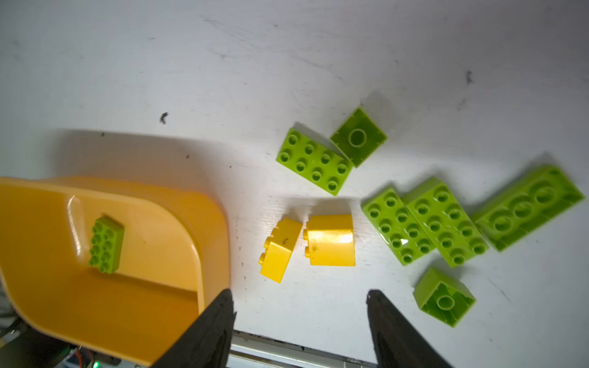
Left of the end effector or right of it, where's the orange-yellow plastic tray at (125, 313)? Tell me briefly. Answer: Left, that's it.
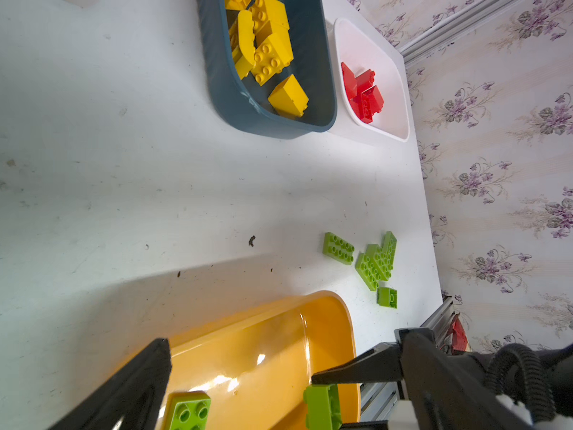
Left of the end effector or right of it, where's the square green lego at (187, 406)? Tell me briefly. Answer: Left, that's it.
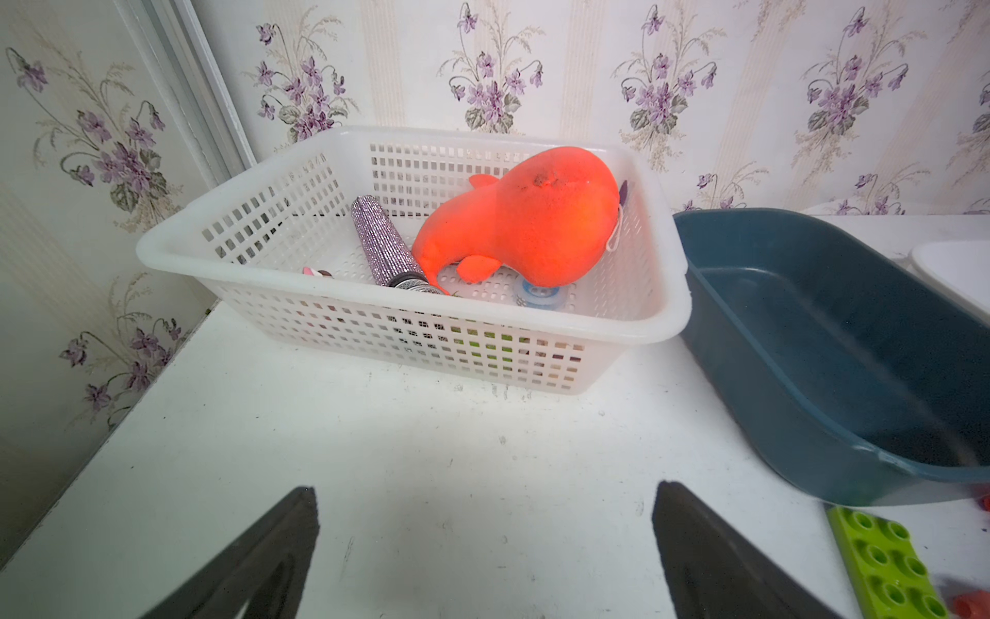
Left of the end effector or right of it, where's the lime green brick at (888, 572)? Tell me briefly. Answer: Right, that's it.
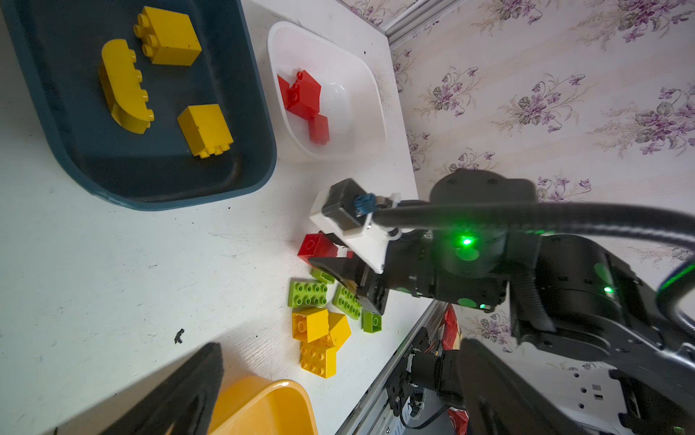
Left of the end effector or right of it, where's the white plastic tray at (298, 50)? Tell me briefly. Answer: Left, that's it.
